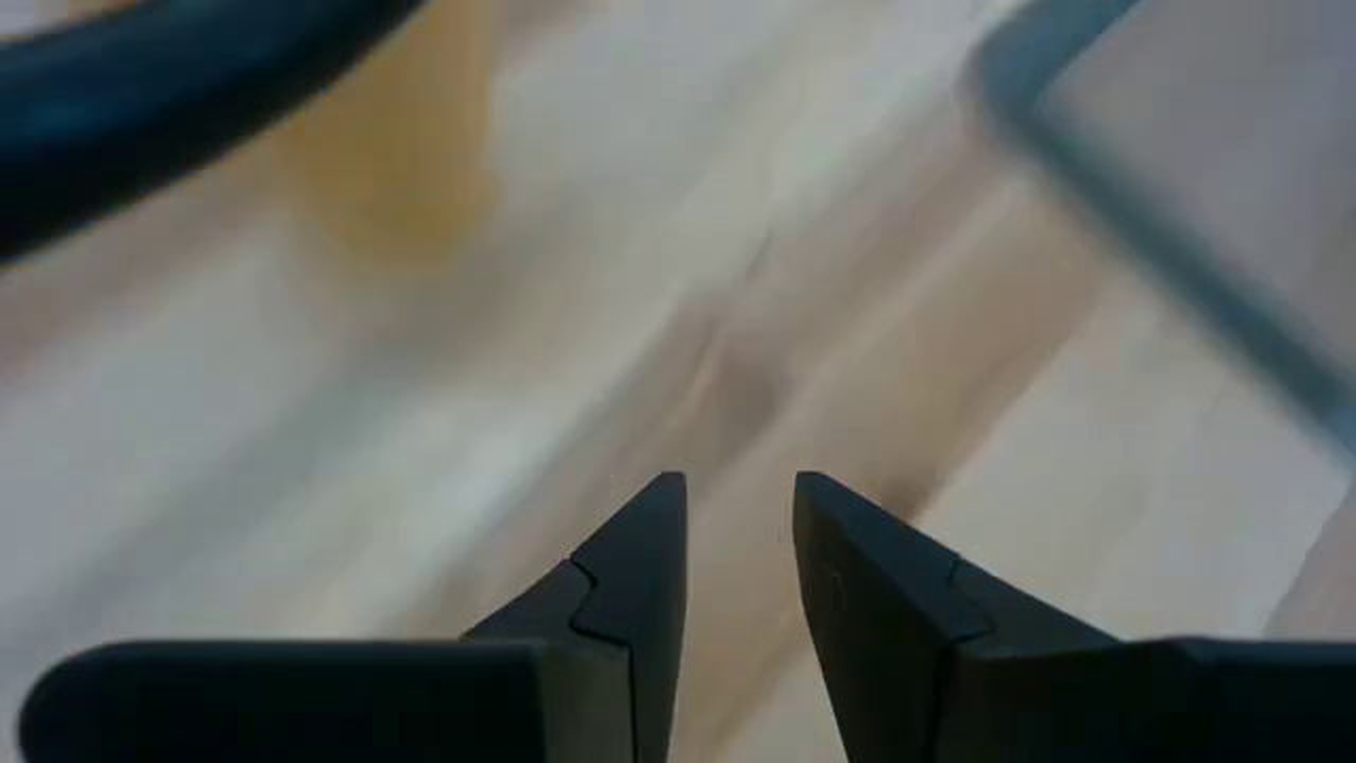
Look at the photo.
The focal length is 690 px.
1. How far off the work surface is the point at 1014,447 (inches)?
0.0 inches
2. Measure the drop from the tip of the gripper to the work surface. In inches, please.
2.7 inches
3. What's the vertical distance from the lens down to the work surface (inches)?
7.0 inches
